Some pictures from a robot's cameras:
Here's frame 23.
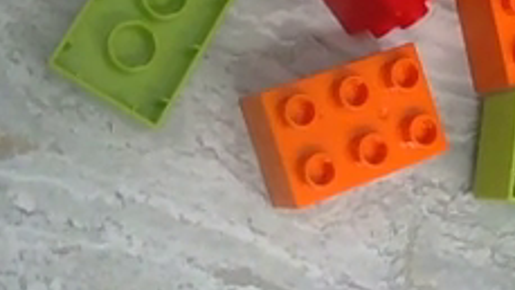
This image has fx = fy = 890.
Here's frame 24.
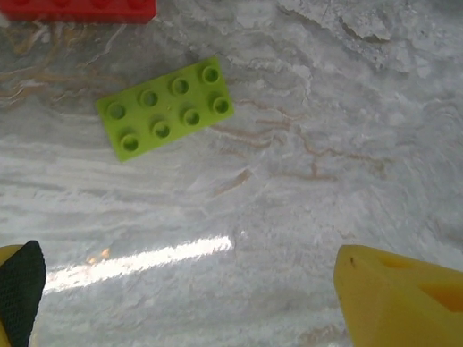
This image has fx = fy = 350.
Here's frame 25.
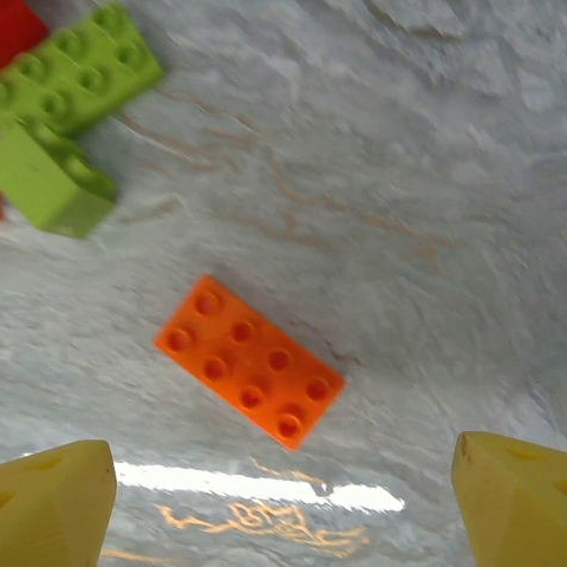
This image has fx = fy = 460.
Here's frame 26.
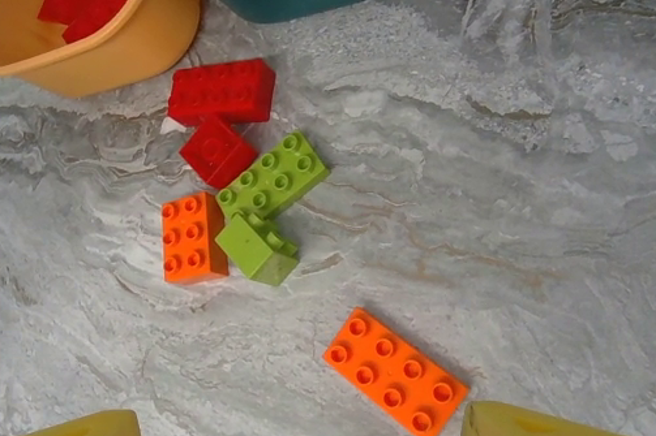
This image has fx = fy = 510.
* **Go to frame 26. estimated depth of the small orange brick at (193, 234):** 288 mm
